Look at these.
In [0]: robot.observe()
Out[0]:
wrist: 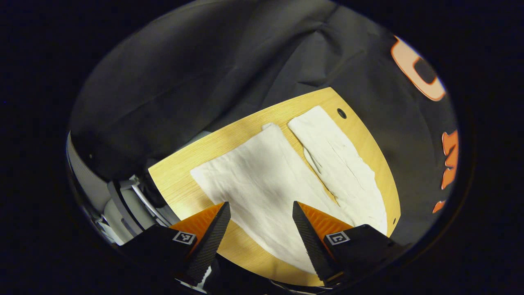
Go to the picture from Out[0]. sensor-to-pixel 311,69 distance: 0.41m.
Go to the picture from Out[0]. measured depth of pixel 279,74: 0.49m.
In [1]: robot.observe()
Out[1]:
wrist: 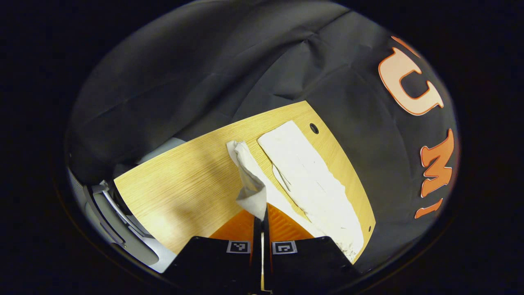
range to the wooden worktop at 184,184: 0.17m.
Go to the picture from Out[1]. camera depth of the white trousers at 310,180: 0.33m.
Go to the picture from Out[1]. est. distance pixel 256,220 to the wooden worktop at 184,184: 0.14m.
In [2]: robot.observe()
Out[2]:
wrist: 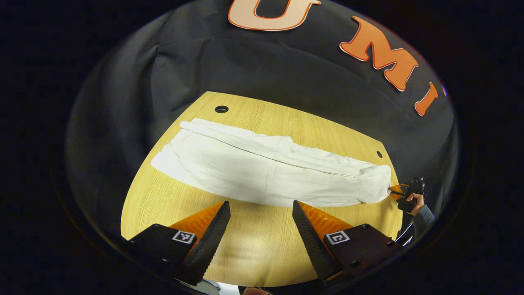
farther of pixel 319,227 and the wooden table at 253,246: The wooden table at 253,246.
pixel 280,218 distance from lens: 0.21m.
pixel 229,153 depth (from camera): 0.28m.
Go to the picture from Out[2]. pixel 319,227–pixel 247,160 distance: 0.22m.
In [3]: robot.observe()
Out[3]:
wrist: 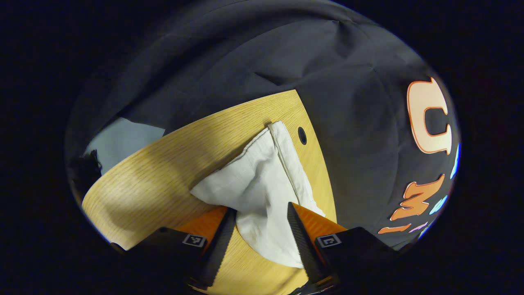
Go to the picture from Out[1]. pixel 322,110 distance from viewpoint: 0.53m.
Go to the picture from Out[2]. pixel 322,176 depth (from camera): 0.29m.
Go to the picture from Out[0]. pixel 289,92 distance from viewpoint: 0.55m.
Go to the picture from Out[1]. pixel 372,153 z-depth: 0.46m.
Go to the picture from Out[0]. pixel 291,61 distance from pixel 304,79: 0.11m.
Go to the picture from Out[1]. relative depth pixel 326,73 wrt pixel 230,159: 0.15m.
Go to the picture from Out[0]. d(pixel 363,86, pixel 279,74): 0.38m.
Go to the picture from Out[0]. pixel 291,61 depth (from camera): 0.41m.
